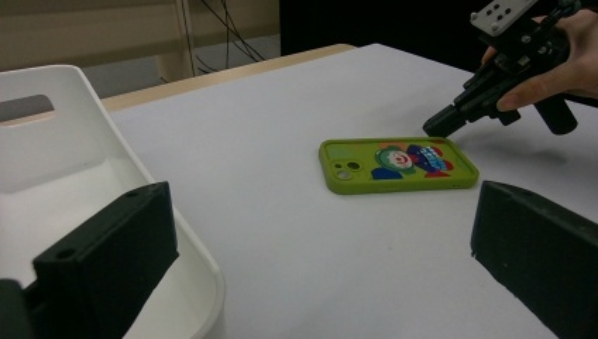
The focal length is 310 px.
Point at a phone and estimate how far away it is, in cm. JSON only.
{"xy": [382, 165], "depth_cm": 30.6}
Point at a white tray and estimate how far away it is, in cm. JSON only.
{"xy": [71, 165], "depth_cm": 28.6}
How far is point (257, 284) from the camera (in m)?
0.206
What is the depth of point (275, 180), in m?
0.299
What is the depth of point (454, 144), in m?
0.340
